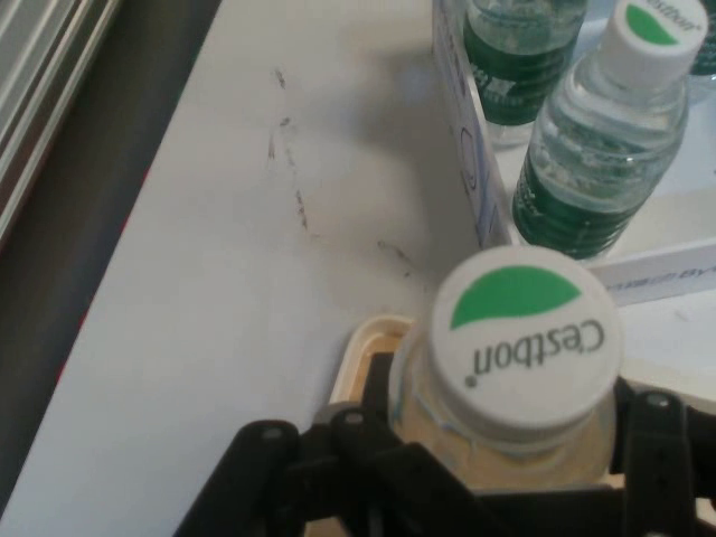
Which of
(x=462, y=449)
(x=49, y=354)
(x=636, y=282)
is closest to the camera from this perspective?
(x=462, y=449)

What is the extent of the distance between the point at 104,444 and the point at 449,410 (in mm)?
308

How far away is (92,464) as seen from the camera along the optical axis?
379mm

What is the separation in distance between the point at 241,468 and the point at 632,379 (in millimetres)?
307

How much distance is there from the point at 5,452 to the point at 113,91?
0.877 feet

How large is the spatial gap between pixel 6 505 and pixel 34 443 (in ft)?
0.138

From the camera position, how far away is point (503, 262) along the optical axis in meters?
0.136

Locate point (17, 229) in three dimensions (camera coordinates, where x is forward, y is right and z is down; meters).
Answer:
(0.485, -0.242, -0.027)

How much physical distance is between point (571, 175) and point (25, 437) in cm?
35.4

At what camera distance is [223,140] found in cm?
45.1

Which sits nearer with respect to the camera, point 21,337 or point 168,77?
point 21,337

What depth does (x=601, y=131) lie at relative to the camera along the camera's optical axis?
0.875ft

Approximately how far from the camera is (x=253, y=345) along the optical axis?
398 millimetres

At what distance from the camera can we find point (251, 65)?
1.547 ft

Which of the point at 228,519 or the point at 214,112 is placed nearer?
the point at 228,519

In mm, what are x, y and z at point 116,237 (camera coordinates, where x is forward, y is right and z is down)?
(455, -162, -20)

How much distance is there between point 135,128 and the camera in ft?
1.613

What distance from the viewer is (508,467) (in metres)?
0.135

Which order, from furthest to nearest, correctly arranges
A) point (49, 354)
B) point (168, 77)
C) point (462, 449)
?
point (168, 77) → point (49, 354) → point (462, 449)

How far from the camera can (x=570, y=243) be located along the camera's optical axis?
34.4 cm

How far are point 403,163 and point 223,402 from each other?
185mm

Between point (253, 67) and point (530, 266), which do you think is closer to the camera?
point (530, 266)

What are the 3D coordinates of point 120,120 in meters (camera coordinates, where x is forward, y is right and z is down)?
(0.501, -0.175, -0.108)
